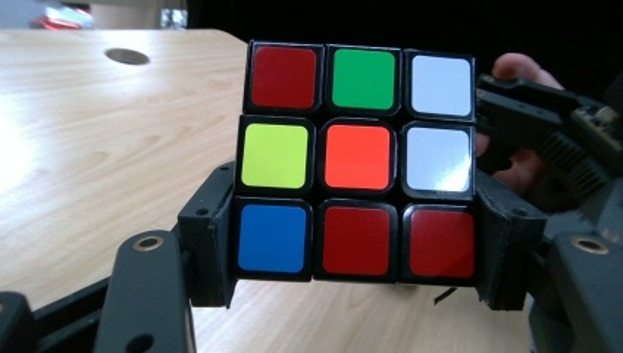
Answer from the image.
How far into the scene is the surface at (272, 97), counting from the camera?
3.2 in
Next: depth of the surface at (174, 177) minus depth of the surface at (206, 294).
7.3 in
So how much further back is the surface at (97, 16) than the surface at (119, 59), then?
51.3 in
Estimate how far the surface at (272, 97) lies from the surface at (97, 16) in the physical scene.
84.2 in
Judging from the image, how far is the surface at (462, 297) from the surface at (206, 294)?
9.7 in
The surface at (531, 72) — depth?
7.8 in
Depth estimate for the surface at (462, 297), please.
10.2 in
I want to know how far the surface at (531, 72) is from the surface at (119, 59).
16.7 in
